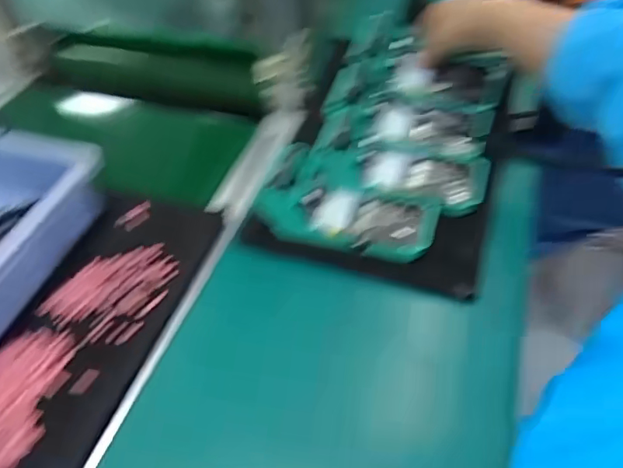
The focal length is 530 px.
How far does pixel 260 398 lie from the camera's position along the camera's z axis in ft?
2.618

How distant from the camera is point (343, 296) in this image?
79.2cm

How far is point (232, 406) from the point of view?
0.792 meters

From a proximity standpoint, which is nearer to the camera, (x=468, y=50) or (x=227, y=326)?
(x=468, y=50)

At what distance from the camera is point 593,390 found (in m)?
0.272

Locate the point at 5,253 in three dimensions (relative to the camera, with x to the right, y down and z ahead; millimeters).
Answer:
(-286, 18, 484)

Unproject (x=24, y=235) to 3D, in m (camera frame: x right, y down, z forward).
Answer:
(-0.275, 0.001, 0.496)

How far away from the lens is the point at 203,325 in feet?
2.592

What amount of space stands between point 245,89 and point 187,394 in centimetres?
46.6

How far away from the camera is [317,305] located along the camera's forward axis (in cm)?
79.8

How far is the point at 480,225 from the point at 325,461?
44.8cm

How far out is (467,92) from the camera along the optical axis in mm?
632

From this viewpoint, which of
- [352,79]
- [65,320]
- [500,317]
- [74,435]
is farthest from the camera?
[500,317]

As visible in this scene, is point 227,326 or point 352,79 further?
point 227,326

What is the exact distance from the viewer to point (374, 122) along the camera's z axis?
0.617 m

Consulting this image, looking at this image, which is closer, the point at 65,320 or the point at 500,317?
the point at 65,320

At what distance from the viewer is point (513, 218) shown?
70.0 centimetres

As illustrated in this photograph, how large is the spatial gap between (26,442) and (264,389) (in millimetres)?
424

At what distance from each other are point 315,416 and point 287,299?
18.0 cm

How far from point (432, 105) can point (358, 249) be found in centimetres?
21.5

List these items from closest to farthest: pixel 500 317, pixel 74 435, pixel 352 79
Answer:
pixel 74 435 → pixel 352 79 → pixel 500 317

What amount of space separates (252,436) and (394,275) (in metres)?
0.411

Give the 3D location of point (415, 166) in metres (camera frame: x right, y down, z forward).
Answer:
(0.116, -0.075, 0.601)
